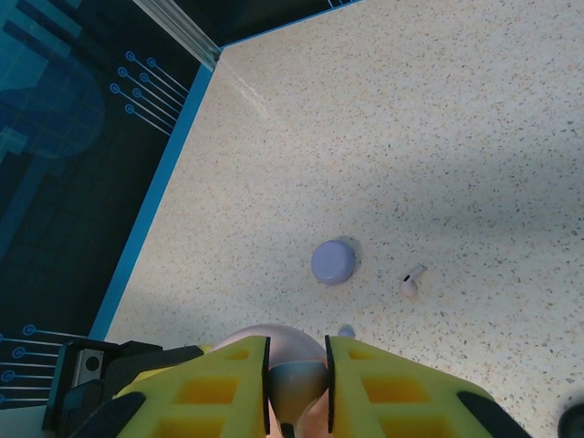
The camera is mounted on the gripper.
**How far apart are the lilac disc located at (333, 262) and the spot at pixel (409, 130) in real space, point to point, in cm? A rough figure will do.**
18 cm

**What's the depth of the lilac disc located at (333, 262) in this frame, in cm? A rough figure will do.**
38 cm

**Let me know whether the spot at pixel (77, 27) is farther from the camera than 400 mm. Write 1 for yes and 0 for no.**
1

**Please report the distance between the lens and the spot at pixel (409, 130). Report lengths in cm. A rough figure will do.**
41 cm

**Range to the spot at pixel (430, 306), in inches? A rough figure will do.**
13 in

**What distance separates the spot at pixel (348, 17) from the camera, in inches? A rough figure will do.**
22 in

